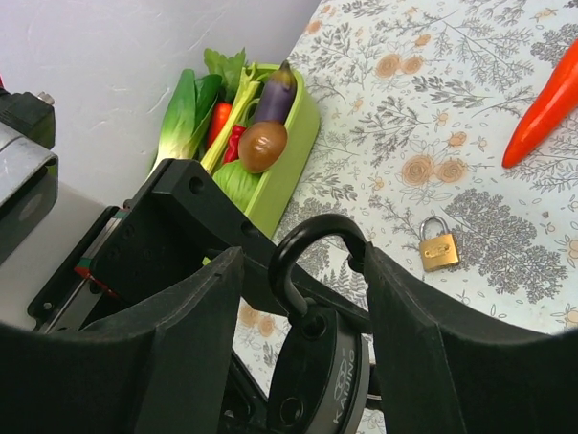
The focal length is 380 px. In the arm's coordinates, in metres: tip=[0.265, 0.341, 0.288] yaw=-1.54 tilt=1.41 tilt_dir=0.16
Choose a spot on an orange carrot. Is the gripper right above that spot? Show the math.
Orange carrot: pixel (565, 80)
Going straight down, the gripper lands at: (495, 342)
Gap right in the image ≈ 0.119 m
Gap up in the image ≈ 0.212 m
Image right, in the arm's axes = (cos(yaw), sin(yaw)) = (cos(-1.54), sin(-1.54)) = (0.031, -1.000)
Image up, in the arm's axes = (-sin(yaw), cos(yaw)) = (1.000, 0.031)
Move = gap right · image right + gap up · image up = 0.119 · (0.031, -1.000) + 0.212 · (1.000, 0.031) = (0.216, -0.112) m
New position = tip + move = (0.265, 0.341) + (0.216, -0.112) = (0.481, 0.229) m
Distance to move = √(0.216² + (-0.112)²) = 0.243 m
Lined up (within 0.02 m)? 0.243 ≥ 0.02, so no
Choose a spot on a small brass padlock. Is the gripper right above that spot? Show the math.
Small brass padlock: pixel (439, 245)
Going straight down, the gripper lands at: (495, 342)
Gap right in the image ≈ -0.030 m
Gap up in the image ≈ 0.096 m
Image right, in the arm's axes = (cos(yaw), sin(yaw)) = (cos(-1.54), sin(-1.54)) = (0.031, -1.000)
Image up, in the arm's axes = (-sin(yaw), cos(yaw)) = (1.000, 0.031)
Move = gap right · image right + gap up · image up = -0.030 · (0.031, -1.000) + 0.096 · (1.000, 0.031) = (0.095, 0.033) m
New position = tip + move = (0.265, 0.341) + (0.095, 0.033) = (0.360, 0.374) m
Distance to move = √(0.095² + 0.033²) = 0.101 m
Lined up (within 0.02 m)? 0.101 ≥ 0.02, so no
